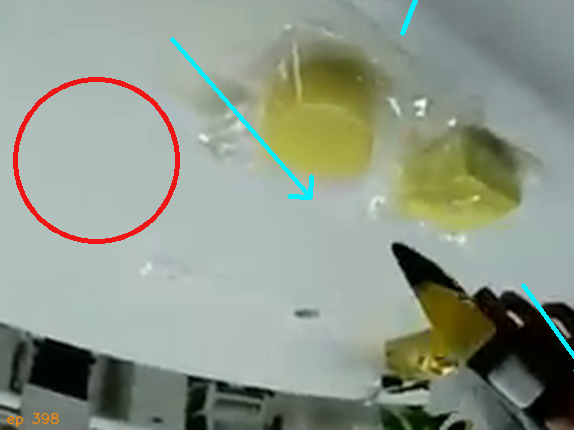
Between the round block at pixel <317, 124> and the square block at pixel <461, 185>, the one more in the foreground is the round block.
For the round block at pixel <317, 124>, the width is 0.079 m.
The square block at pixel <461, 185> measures 0.103 m across.
